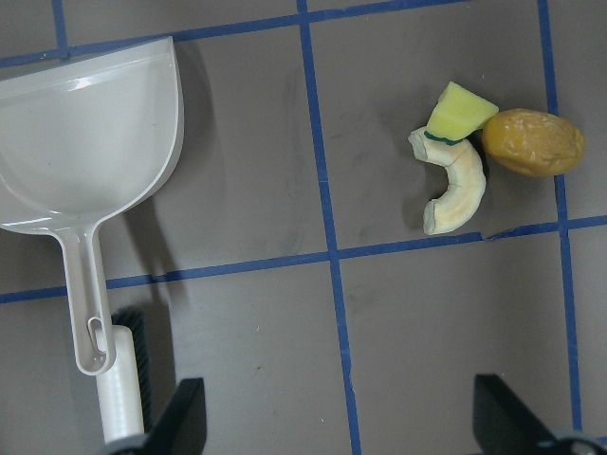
Depth to pixel (302, 155), please. Reply in plain English. -> Pixel (302, 155) has a depth from the camera of 0.451 m.
Work out how far pixel (473, 227) is from pixel (349, 439). Reply in plain English. -> Between pixel (473, 227) and pixel (349, 439), the distance is 0.261 m.
Depth of pixel (358, 48) from the viewer? Reply in plain English. -> The camera sees pixel (358, 48) at a depth of 0.442 m.
Depth estimate for pixel (349, 439), please. Reply in plain English. -> Pixel (349, 439) has a depth from the camera of 0.472 m.
Tell me how far it is between pixel (82, 88) and pixel (302, 155). Reply in plain English. -> In the real scene, pixel (82, 88) and pixel (302, 155) are separated by 0.233 m, point to point.
Pixel (358, 48) is how far from pixel (321, 327)? Reply in plain English. -> The vector from pixel (321, 327) to pixel (358, 48) has a length of 0.288 m.
Taking 0.2 m as the threshold, is pixel (473, 227) beyond it from the camera? Yes or no? -> yes
